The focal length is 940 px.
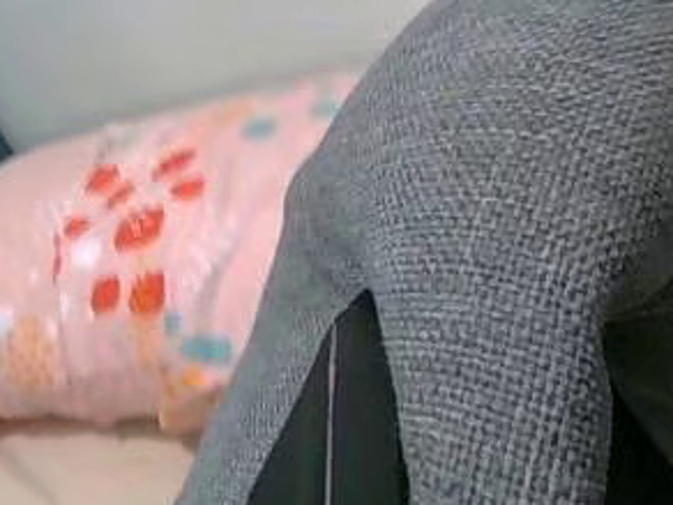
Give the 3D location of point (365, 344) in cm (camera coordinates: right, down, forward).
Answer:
(0.3, 0.8, 8.0)

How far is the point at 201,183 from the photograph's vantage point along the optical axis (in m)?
0.623

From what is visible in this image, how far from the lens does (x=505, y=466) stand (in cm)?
6.7

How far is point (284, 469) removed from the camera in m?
0.074

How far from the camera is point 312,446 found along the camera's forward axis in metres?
0.074

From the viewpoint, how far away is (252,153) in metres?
0.625

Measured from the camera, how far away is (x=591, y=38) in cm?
8.5

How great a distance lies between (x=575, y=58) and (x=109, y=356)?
570mm

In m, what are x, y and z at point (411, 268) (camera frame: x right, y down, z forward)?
(0.006, 0.001, 0.079)

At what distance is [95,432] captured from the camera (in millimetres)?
709

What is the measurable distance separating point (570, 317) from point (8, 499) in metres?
0.692

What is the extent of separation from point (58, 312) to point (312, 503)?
61.5 centimetres

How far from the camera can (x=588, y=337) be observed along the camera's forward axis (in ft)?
0.231

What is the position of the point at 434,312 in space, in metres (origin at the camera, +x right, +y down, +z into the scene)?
(0.008, 0.005, 0.074)

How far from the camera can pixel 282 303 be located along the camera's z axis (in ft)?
0.431
